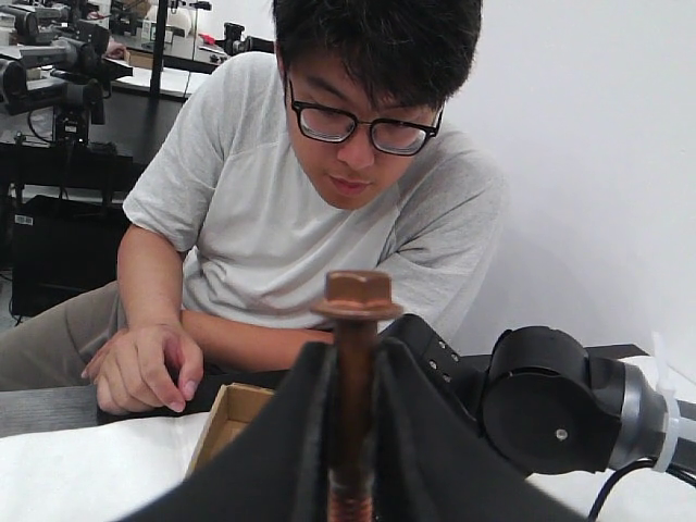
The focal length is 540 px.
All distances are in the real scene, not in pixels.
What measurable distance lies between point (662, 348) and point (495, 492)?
0.930 m

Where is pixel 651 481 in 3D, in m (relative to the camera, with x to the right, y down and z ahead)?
(0.337, 0.271, 0.602)

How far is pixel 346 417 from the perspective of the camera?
11.2cm

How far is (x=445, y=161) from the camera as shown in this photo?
0.607 metres

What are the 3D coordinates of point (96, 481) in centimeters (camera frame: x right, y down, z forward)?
(-21.1, 20.3, 45.3)

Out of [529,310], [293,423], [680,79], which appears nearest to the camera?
[293,423]

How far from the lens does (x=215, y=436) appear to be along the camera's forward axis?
505mm

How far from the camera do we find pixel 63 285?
1302mm

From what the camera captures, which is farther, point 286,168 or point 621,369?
point 286,168

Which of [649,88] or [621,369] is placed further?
[649,88]

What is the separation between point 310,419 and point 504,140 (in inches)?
40.95

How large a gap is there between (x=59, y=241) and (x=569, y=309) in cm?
111.9

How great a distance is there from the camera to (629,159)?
2.810ft

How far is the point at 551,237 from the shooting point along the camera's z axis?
3.281 ft

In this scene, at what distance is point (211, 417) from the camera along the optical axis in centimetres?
49.2

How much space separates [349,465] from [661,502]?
61.2 centimetres

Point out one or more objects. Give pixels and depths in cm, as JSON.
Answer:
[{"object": "copper bolt", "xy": [353, 370], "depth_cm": 11.1}, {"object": "box", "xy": [223, 419], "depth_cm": 52.8}]

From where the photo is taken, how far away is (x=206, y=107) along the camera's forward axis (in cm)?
67.4
